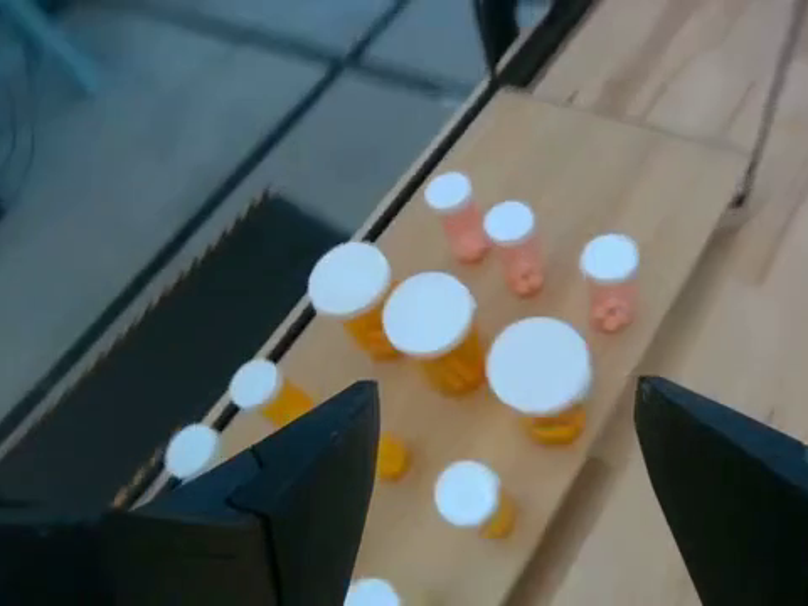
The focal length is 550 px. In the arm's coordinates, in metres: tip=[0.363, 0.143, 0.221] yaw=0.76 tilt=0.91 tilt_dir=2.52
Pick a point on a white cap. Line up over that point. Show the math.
White cap: pixel (539, 371)
Spot straight below the gripper: (574, 550)
Offset right in the picture ≈ -0.002 m
Offset up in the picture ≈ 0.060 m
Picture right, in the arm's axes = (cos(yaw), sin(yaw)) = (cos(0.76), sin(0.76)) = (0.725, 0.689)
Picture up, in the arm's axes = (-sin(yaw), cos(yaw)) = (-0.689, 0.725)
Move = offset right · picture right + offset up · picture up = -0.002 · (0.725, 0.689) + 0.060 · (-0.689, 0.725) = (-0.043, 0.042) m
Target = tip + move = (0.363, 0.143) + (-0.043, 0.042) = (0.320, 0.185) m
Distance to move = √((-0.043)² + 0.042²) = 0.060 m
Already lined up (within 0.02 m)? 0.060 ≥ 0.02, so no
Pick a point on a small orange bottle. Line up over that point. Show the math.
Small orange bottle: pixel (606, 261)
Spot straight below the gripper: (574, 550)
Offset right in the picture ≈ 0.035 m
Offset up in the picture ≈ 0.116 m
Picture right, in the arm's axes = (cos(yaw), sin(yaw)) = (cos(0.76), sin(0.76)) = (0.725, 0.689)
Picture up, in the arm's axes = (-sin(yaw), cos(yaw)) = (-0.689, 0.725)
Move = offset right · picture right + offset up · picture up = 0.035 · (0.725, 0.689) + 0.116 · (-0.689, 0.725) = (-0.055, 0.108) m
Target = tip + move = (0.363, 0.143) + (-0.055, 0.108) = (0.308, 0.251) m
Distance to move = √((-0.055)² + 0.108²) = 0.121 m
Already lined up (within 0.02 m)? 0.121 ≥ 0.02, so no
